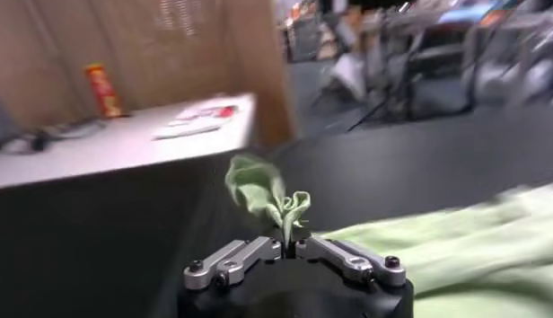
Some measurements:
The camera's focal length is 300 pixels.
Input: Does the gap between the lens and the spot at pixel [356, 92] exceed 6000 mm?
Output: No.
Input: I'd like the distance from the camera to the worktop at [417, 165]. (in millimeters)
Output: 466 mm.
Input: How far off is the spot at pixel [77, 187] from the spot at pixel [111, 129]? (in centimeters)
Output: 44.1 cm.
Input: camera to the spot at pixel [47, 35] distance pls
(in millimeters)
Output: 1398 mm.
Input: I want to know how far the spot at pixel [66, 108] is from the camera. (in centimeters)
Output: 149.4 cm.
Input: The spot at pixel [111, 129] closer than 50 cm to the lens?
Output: No.
